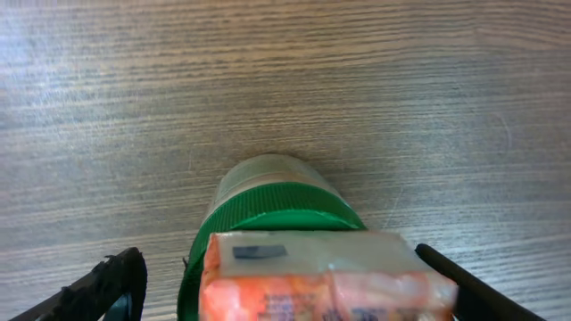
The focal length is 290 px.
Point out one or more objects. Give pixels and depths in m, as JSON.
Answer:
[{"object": "green-capped container", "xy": [277, 214], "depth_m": 0.081}]

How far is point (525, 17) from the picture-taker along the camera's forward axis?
0.160 metres

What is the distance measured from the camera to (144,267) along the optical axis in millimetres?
89

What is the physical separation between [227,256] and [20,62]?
0.499 ft

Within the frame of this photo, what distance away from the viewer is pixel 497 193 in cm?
18.0

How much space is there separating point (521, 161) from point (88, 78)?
9.84 inches

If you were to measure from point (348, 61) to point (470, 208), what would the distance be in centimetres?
12.0

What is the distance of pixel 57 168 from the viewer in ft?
0.491

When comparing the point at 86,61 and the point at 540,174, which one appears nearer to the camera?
the point at 86,61

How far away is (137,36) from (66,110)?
0.171ft

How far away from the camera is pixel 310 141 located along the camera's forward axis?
0.161m

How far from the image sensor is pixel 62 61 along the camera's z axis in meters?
0.140

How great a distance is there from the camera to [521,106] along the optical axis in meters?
0.170

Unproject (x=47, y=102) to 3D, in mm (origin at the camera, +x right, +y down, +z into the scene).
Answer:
(-119, -29, 143)

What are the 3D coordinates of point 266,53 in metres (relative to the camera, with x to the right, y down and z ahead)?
(-0.010, -0.055, 0.149)

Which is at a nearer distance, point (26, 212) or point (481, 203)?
point (26, 212)

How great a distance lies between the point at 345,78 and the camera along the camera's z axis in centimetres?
15.6

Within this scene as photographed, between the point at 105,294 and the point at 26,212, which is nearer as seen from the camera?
the point at 105,294
